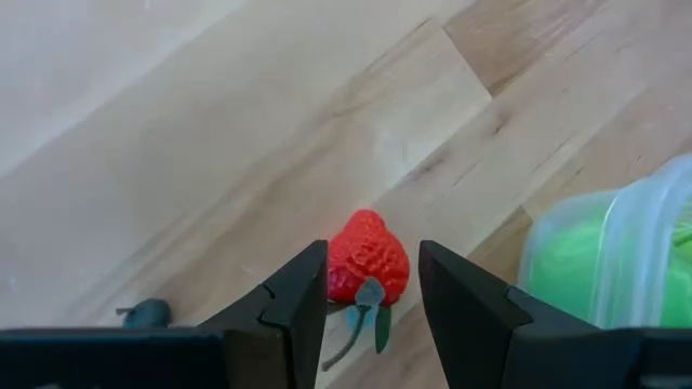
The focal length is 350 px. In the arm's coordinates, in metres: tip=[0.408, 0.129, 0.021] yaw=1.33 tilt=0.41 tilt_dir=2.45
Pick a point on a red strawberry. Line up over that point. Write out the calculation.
Red strawberry: at (368, 265)
Where the gripper would land: (370, 252)
Offset right in the image ≈ -0.001 m
Offset up in the image ≈ -0.004 m
Image right, in the arm's axes = (cos(yaw), sin(yaw)) = (cos(1.33), sin(1.33)) = (0.238, 0.971)
Image up, in the arm's axes = (-sin(yaw), cos(yaw)) = (-0.971, 0.238)
Move = offset right × image right + offset up × image up = -0.001 × (0.238, 0.971) + (-0.004) × (-0.971, 0.238) = (0.004, -0.002) m
Goal = tip + move = (0.408, 0.129) + (0.004, -0.002) = (0.412, 0.127) m
Length of the move = √(0.004² + (-0.002)²) = 0.004 m
Lined up before the move (within 0.02 m)? 0.004 < 0.02, so yes
